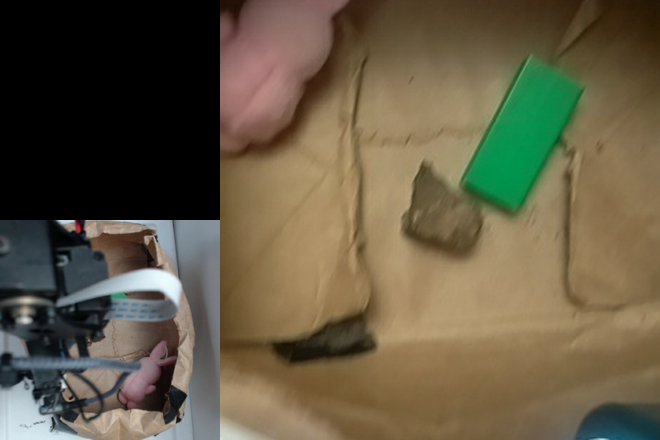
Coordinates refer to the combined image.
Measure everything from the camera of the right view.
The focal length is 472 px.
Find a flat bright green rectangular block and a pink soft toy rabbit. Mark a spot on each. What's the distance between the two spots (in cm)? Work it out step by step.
Flat bright green rectangular block: pixel (522, 131), depth ≈ 20.6 cm
Pink soft toy rabbit: pixel (267, 50), depth ≈ 18.2 cm
Offset across the image ≈ 11.0 cm
Depth offset = 20.6 - 18.2 = 2.4 cm
Total distance = √(offset across the image² + depth offset²) = √(11.0² + 2.4²) = 11.3 cm
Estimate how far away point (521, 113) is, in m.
0.205
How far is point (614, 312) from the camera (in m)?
0.217
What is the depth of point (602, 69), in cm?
21.2
